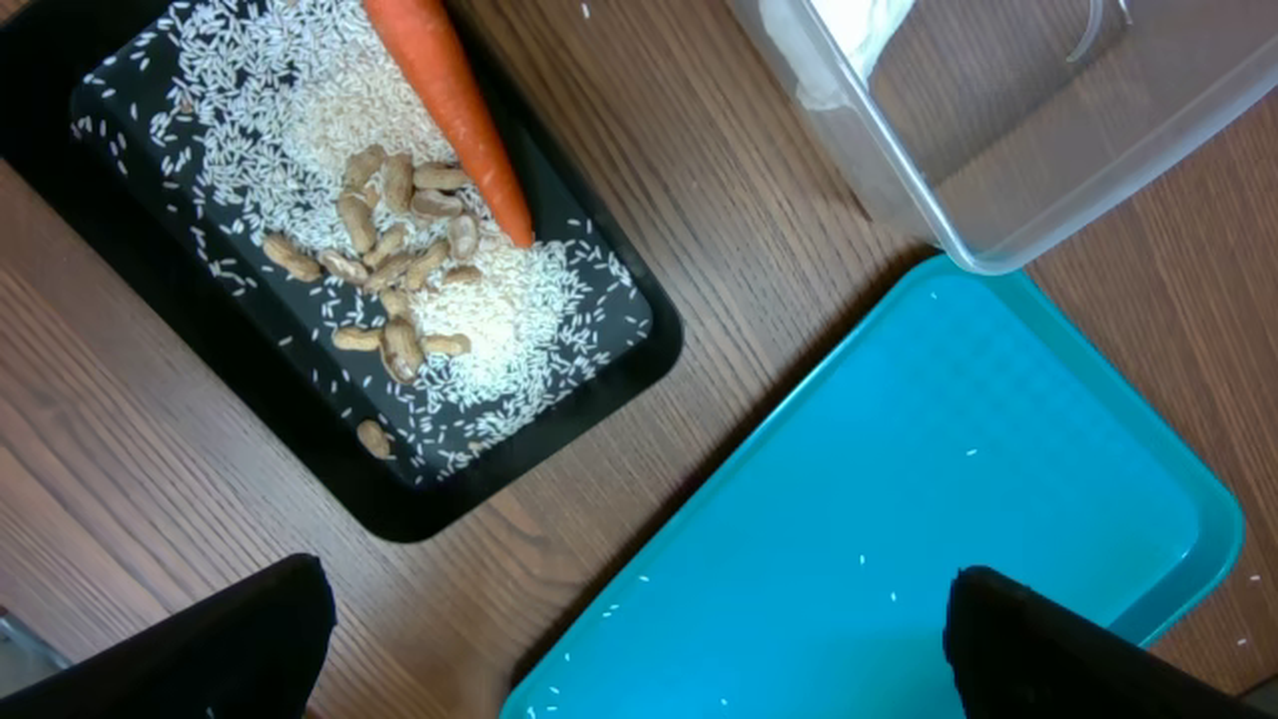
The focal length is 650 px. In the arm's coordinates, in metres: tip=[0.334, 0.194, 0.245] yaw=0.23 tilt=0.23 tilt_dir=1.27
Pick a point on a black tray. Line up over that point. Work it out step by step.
Black tray: pixel (64, 32)
Where the gripper would land: (584, 301)
Error right in the picture ≈ -0.219 m
Error up in the picture ≈ 0.119 m
Picture right, in the arm's axes = (cos(yaw), sin(yaw)) = (cos(0.23), sin(0.23)) = (0.974, 0.228)
Picture up, in the arm's axes = (-sin(yaw), cos(yaw)) = (-0.228, 0.974)
Move = error right · picture right + error up · picture up = -0.219 · (0.974, 0.228) + 0.119 · (-0.228, 0.974) = (-0.240, 0.066) m
Goal = tip + move = (0.334, 0.194) + (-0.240, 0.066) = (0.094, 0.260) m
Distance to move = √((-0.240)² + 0.066²) = 0.249 m
Lined up before the move (within 0.02 m)? 0.249 ≥ 0.02, so no
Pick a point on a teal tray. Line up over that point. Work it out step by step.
Teal tray: pixel (965, 448)
Where the gripper would land: (584, 301)
Error right in the picture ≈ 0.222 m
Error up in the picture ≈ -0.090 m
Picture right, in the arm's axes = (cos(yaw), sin(yaw)) = (cos(0.23), sin(0.23)) = (0.974, 0.228)
Picture up, in the arm's axes = (-sin(yaw), cos(yaw)) = (-0.228, 0.974)
Move = error right · picture right + error up · picture up = 0.222 · (0.974, 0.228) + (-0.090) · (-0.228, 0.974) = (0.237, -0.037) m
Goal = tip + move = (0.334, 0.194) + (0.237, -0.037) = (0.571, 0.157) m
Distance to move = √(0.237² + (-0.037)²) = 0.240 m
Lined up before the move (within 0.02 m)? 0.240 ≥ 0.02, so no
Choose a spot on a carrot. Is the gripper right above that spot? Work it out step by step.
Carrot: pixel (450, 102)
Where the gripper would land: (584, 301)
Error right in the picture ≈ -0.058 m
Error up in the picture ≈ 0.093 m
Picture right, in the arm's axes = (cos(yaw), sin(yaw)) = (cos(0.23), sin(0.23)) = (0.974, 0.228)
Picture up, in the arm's axes = (-sin(yaw), cos(yaw)) = (-0.228, 0.974)
Move = error right · picture right + error up · picture up = -0.058 · (0.974, 0.228) + 0.093 · (-0.228, 0.974) = (-0.078, 0.077) m
Goal = tip + move = (0.334, 0.194) + (-0.078, 0.077) = (0.256, 0.271) m
Distance to move = √((-0.078)² + 0.077²) = 0.110 m
Lined up (within 0.02 m)? 0.110 ≥ 0.02, so no
